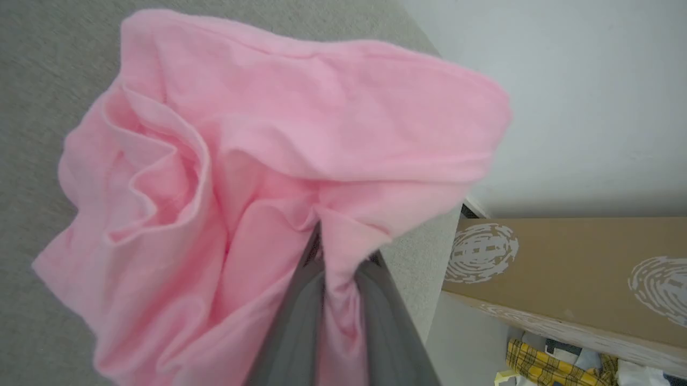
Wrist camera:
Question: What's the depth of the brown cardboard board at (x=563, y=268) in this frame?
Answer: About 590 mm.

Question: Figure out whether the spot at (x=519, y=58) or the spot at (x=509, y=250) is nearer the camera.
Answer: The spot at (x=519, y=58).

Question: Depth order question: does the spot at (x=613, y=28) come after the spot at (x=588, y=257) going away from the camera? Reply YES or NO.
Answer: NO.

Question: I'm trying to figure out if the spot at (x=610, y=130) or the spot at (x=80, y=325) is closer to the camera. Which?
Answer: The spot at (x=80, y=325).

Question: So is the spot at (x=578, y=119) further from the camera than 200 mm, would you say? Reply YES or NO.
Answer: YES.

